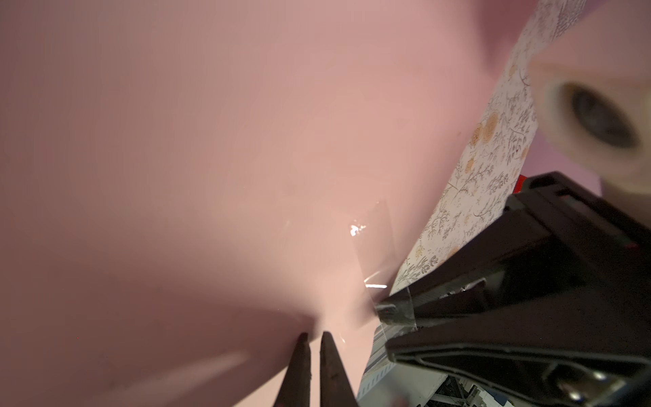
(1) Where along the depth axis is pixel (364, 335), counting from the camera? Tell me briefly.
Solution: About 4.9 in from the camera.
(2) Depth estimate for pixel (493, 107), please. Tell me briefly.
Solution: Depth: 11.9 in.
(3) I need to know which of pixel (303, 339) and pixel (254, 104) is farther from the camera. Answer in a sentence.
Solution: Pixel (303, 339) is more distant.
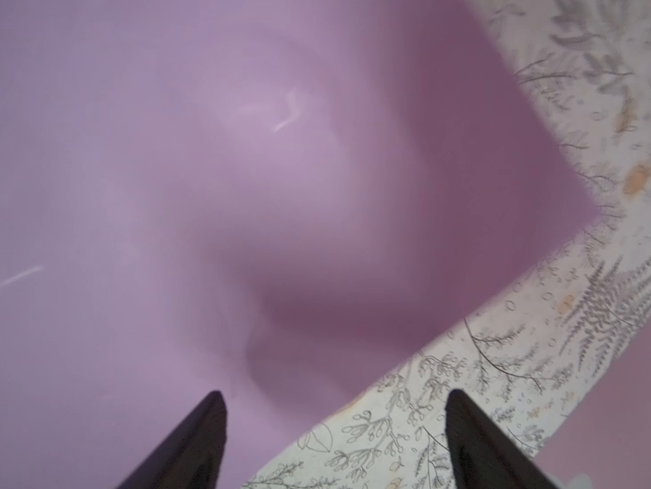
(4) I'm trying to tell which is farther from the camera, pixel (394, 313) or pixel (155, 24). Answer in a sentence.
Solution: I'd go with pixel (394, 313).
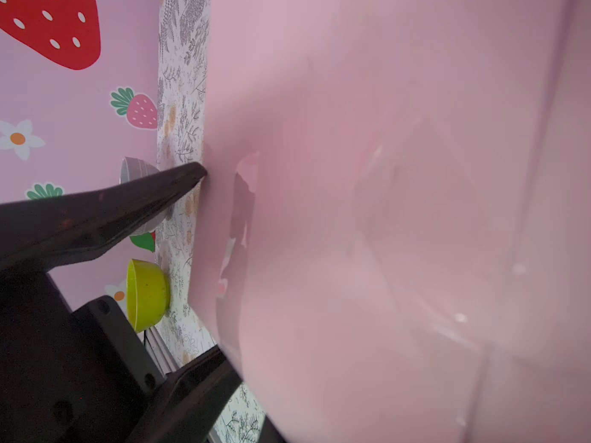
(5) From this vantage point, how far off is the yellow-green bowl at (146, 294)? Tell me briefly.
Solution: 17.3 in from the camera.
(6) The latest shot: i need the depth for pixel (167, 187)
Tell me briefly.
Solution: Looks like 4.4 in.
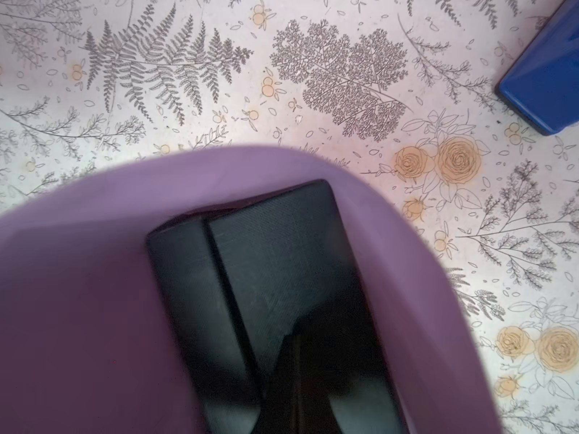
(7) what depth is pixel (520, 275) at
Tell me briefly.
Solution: Somewhere near 8.3 in.
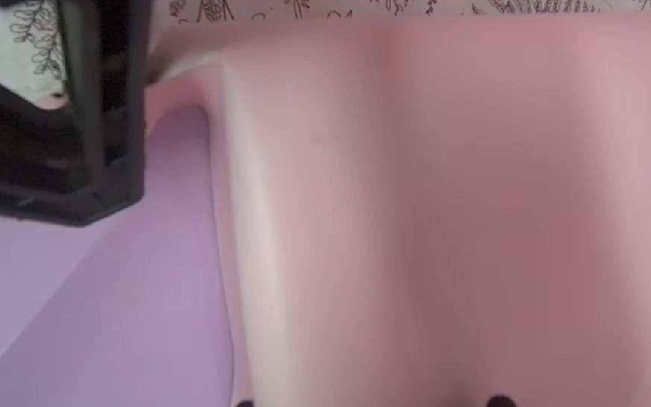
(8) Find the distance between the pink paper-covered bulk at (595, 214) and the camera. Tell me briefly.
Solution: About 4.6 in.
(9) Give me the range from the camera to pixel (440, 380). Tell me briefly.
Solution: 3.9 in.
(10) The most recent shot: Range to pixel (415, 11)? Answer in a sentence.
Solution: That's 6.8 in.
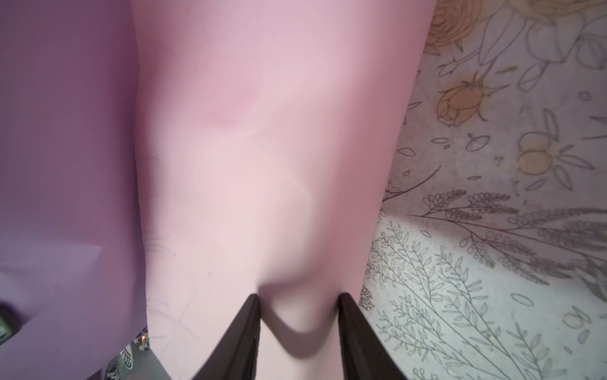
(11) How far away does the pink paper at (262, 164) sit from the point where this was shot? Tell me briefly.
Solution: About 3.1 in from the camera.
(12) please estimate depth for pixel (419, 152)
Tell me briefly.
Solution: Roughly 4.6 in.
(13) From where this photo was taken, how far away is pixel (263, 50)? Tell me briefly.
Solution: Depth: 2.8 in.
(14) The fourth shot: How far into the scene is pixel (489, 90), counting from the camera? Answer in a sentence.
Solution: Its depth is about 8.1 in.
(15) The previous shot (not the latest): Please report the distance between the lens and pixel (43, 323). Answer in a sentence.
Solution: That's 5.7 in.
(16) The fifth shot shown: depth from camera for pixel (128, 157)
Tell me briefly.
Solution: 3.7 in or so.
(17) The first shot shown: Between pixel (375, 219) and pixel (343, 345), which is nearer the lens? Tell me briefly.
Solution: Pixel (375, 219), I think.
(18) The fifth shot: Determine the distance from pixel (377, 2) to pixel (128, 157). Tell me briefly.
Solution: About 4.3 in.
